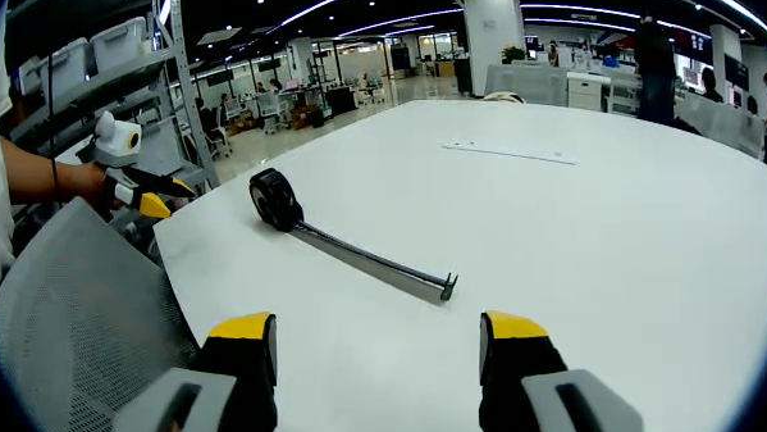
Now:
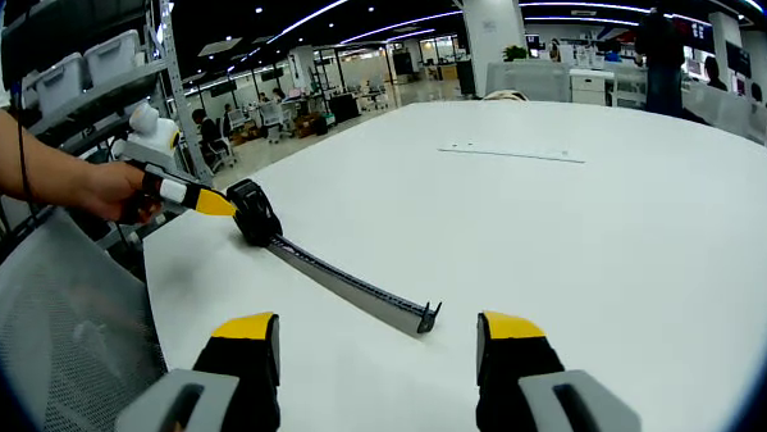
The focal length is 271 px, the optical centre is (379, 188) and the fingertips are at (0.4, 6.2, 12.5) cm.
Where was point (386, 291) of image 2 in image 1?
[407, 267]
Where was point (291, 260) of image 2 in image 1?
[316, 244]
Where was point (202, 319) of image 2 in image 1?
[226, 300]
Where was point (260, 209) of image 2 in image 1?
[286, 196]
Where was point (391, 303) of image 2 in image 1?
[412, 277]
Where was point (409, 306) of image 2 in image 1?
[428, 279]
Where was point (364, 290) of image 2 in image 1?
[387, 268]
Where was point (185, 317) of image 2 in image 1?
[208, 298]
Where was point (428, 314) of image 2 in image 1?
[448, 285]
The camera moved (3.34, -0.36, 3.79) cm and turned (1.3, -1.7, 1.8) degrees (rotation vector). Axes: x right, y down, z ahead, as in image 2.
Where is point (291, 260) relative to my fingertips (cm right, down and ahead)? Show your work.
Same point in image 1: (316, 244)
Lens distortion: too large to triangulate
Depth by eye: about 29.8 cm
Right of the camera: about -10.4 cm
Down from the camera: about 8.5 cm
Offset = (right, down, depth) - fingertips = (-10.4, 8.5, 29.8) - (0.4, 6.2, 12.5) = (-10.8, 2.3, 17.3) cm
Between the fingers? no
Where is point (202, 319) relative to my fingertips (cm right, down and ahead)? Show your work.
Same point in image 1: (226, 300)
Lens distortion: too large to triangulate
Depth by eye: about 22.0 cm
Right of the camera: about -19.0 cm
Down from the camera: about 14.1 cm
Offset = (right, down, depth) - fingertips = (-19.0, 14.1, 22.0) - (0.4, 6.2, 12.5) = (-19.4, 7.9, 9.5) cm
Between the fingers? no
